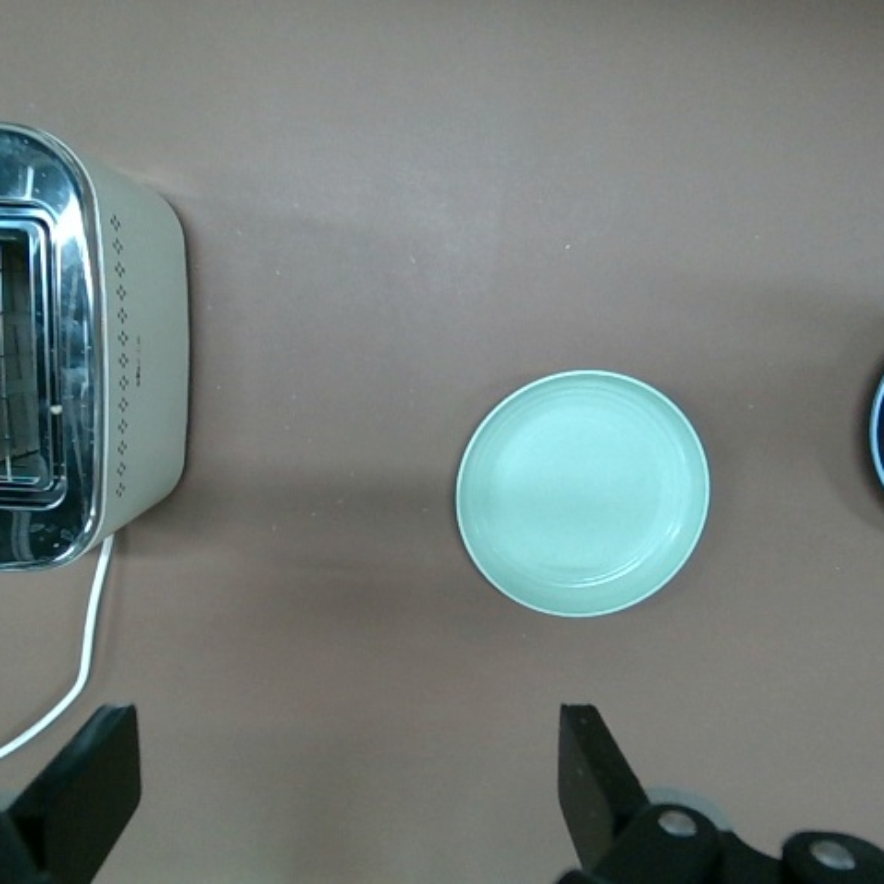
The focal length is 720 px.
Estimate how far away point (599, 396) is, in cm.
56.1
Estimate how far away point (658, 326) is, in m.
0.561
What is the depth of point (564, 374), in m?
0.550
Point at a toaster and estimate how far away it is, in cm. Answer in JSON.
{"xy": [52, 256], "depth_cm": 38.0}
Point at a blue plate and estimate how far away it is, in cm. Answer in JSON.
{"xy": [584, 474], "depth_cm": 57.4}
